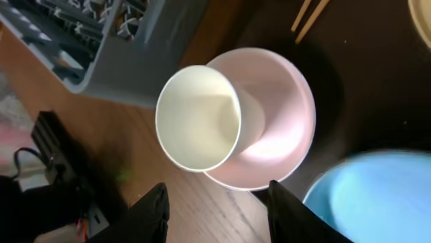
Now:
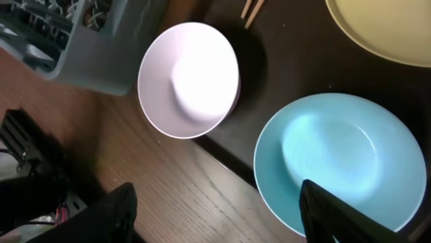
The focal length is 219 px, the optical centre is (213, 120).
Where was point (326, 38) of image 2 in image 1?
[406, 58]
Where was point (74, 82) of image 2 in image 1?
[101, 95]
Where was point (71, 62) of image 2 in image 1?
[100, 75]
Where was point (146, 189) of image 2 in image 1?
[170, 211]
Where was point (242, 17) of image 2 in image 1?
[292, 30]
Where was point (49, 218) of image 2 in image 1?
[70, 229]
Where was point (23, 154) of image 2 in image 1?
[51, 158]
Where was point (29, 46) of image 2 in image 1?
[61, 52]
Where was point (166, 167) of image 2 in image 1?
[193, 190]
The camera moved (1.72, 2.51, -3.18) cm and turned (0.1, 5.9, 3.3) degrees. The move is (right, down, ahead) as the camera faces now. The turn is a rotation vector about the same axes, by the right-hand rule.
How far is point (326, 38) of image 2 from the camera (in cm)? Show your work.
Same point in image 1: (406, 58)
Lens distortion: small
Without the rotation = (406, 58) rotated by (-0.1, -5.9, -3.3) degrees = (366, 54)
Shift in x = 366 − 326 = 40 px
Pixels from centre = 366 − 213 = 153 px
Depth = (focal length × move right − pixels from centre × move ahead) ÷ shift = (219 × 1.72 − 153 × (-3.18)) ÷ 40 = (376.68 − (-486.54)) ÷ 40 = 863.22 ÷ 40 = 21.6 cm
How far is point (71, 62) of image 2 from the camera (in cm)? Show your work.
Same point in image 1: (100, 75)
Lens distortion: small
Without the rotation = (100, 75) rotated by (-0.1, -5.9, -3.3) degrees = (67, 80)
Shift in y = 80 − 62 = 18 px
Pixels from centre = 80 − 120 = -40 px
Depth = (focal length × move down − pixels from centre × move ahead) ÷ shift = (219 × 2.51 − (-40) × (-3.18)) ÷ 18 = (549.69 − 127.2) ÷ 18 = 422.49 ÷ 18 = 23.5 cm
